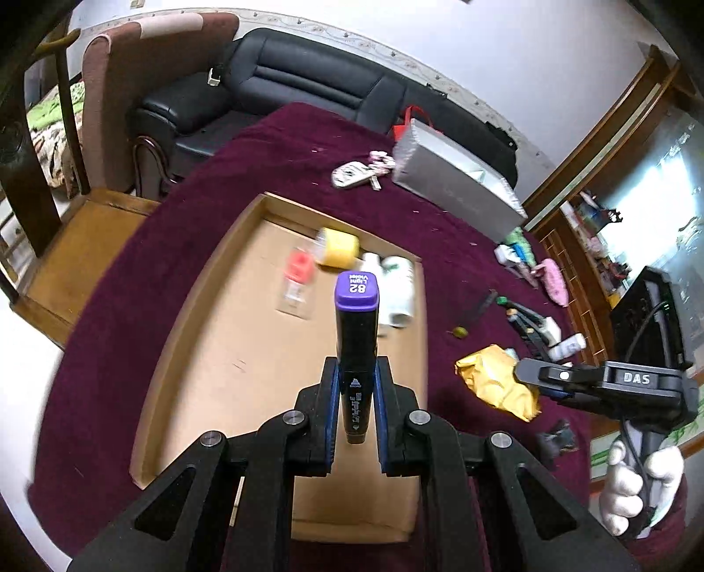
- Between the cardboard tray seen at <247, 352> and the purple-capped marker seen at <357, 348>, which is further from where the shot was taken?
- the cardboard tray
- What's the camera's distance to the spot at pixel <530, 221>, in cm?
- 149 centimeters
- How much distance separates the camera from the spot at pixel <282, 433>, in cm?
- 7 centimeters
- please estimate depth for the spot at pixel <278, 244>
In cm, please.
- 29 centimeters
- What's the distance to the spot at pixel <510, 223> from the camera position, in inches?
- 19 inches
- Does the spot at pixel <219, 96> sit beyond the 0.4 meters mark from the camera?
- yes
